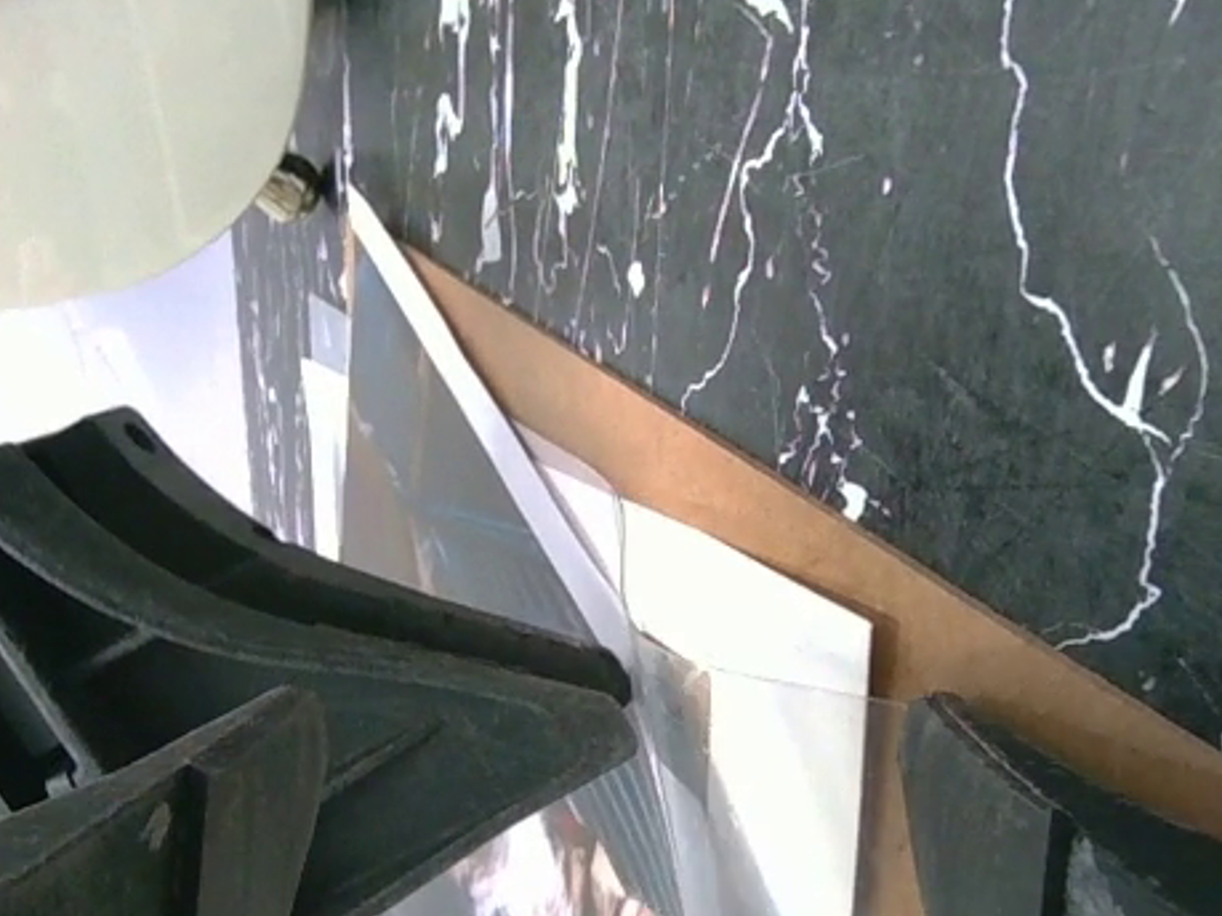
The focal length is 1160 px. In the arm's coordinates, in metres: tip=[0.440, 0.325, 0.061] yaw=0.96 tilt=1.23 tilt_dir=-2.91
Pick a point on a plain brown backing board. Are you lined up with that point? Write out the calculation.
Plain brown backing board: pixel (949, 648)
Spot straight below the gripper: (857, 676)
Gap right in the image ≈ 0.019 m
Gap up in the image ≈ 0.008 m
Image right, in the arm's axes = (cos(yaw), sin(yaw)) = (cos(0.96), sin(0.96)) = (0.574, 0.819)
Image up, in the arm's axes = (-sin(yaw), cos(yaw)) = (-0.819, 0.574)
Move = gap right × image right + gap up × image up = 0.019 × (0.574, 0.819) + 0.008 × (-0.819, 0.574) = (0.004, 0.020) m
Target = tip + move = (0.440, 0.325) + (0.004, 0.020) = (0.444, 0.345) m
Length of the move = √(0.004² + 0.020²) = 0.02040 m
Lined up (within 0.02 m)? 0.02040 ≥ 0.02, so no
